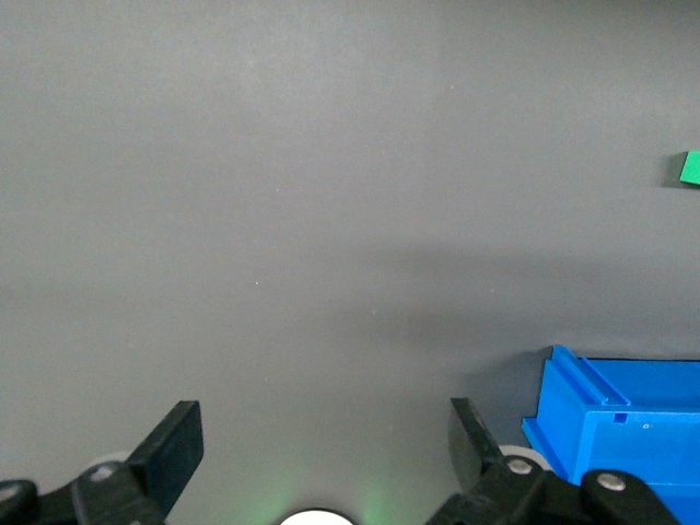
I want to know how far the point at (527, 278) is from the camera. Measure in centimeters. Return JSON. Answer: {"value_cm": 55.0}
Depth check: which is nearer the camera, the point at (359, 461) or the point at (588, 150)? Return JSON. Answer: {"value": "point at (588, 150)"}
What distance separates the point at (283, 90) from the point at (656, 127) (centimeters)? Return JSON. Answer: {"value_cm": 43.9}
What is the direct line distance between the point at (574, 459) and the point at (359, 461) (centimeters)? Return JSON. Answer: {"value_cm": 30.4}
